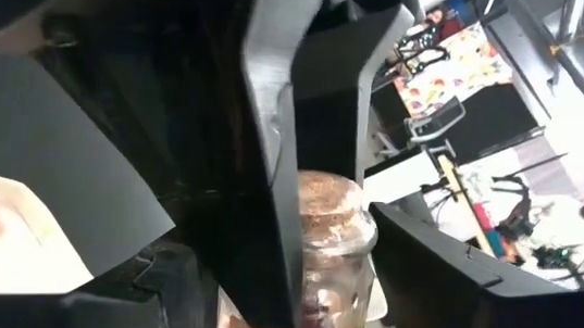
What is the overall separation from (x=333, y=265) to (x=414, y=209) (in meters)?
2.884

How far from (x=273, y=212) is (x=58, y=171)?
26.8 centimetres

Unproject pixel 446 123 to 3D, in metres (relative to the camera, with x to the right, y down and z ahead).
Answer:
(1.690, -0.450, 3.984)

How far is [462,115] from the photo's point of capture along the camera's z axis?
3921mm

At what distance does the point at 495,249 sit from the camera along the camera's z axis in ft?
8.662

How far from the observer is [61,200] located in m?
0.259

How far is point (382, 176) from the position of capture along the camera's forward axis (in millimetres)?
1461

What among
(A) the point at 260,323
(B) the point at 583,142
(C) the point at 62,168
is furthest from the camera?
(B) the point at 583,142

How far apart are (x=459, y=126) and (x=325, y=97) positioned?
420.7 centimetres

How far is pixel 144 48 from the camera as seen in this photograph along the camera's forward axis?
0.063 meters

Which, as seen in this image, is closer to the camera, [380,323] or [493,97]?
[380,323]

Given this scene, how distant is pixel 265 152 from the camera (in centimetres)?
6.3

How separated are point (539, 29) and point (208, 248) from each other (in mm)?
4829

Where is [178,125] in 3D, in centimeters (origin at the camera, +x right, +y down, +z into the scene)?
(-2.2, -0.7, 6.7)

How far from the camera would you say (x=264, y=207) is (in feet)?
0.223

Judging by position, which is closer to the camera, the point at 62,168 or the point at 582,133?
the point at 62,168

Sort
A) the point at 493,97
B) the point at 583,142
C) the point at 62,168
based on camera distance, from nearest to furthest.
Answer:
the point at 62,168 → the point at 583,142 → the point at 493,97

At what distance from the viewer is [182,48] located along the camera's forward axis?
6.1 cm

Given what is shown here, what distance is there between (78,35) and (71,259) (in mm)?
235

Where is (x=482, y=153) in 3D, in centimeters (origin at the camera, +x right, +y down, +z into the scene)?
(191.0, -10.5, 366.7)

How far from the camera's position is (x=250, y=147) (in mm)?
64

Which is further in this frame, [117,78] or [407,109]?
[407,109]

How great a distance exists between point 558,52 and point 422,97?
1352mm
